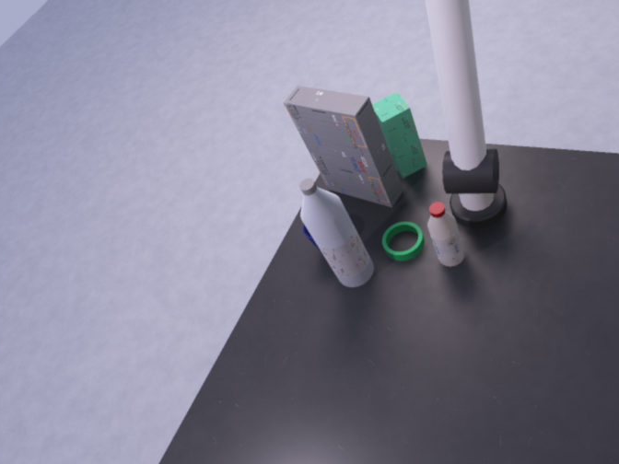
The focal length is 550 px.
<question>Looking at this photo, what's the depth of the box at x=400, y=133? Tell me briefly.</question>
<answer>129.8 centimetres or so.</answer>
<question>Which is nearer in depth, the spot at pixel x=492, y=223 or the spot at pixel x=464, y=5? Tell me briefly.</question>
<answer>The spot at pixel x=464, y=5 sits closer.</answer>
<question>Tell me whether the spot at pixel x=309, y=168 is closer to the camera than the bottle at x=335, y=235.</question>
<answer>no</answer>
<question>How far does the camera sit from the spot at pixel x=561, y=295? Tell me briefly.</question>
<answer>Close to 106.7 centimetres.</answer>
